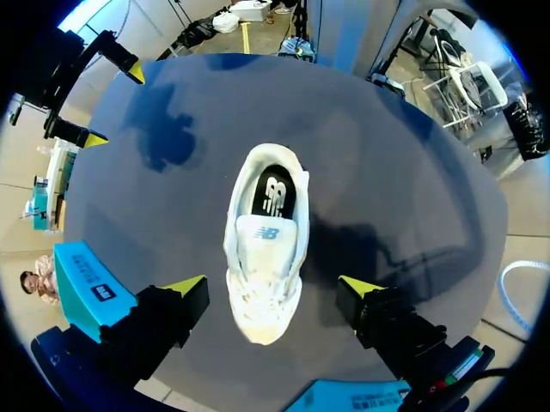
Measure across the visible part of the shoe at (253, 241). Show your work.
Physical size ~ 8.9 cm
Edges: (224, 238), (307, 249)
Apparent size = sqrt((307 - 224)**2 + (249 - 238)**2) = 84 px
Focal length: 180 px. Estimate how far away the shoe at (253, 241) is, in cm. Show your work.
Depth = focal length * physical size / apparent size = 180 * 8.9 / 84 = 19.1 cm
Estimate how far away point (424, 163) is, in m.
0.26
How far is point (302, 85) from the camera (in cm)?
29.4
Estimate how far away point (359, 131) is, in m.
0.28
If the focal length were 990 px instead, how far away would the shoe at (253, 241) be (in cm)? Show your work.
Depth = focal length * physical size / apparent size = 990 * 8.9 / 84 = 104.9 cm
